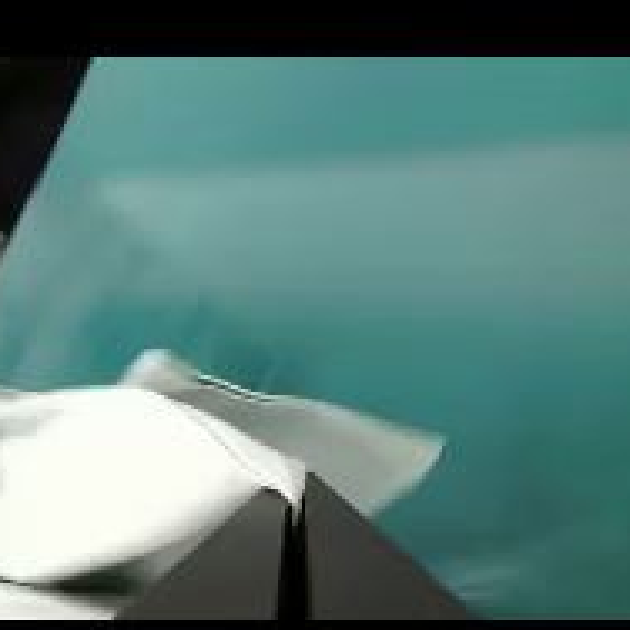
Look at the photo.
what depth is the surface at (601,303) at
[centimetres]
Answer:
53.4 cm
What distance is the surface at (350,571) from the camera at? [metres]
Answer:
0.119 m
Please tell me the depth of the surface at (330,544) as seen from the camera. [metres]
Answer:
0.131 m
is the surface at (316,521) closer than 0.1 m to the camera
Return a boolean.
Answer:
false
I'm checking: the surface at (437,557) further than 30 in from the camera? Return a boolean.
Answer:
false
